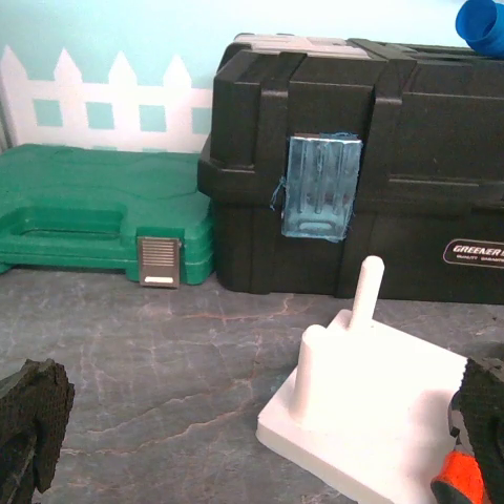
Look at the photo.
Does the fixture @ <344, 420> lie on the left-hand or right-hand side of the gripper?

right

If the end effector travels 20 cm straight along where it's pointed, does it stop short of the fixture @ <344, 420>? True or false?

false

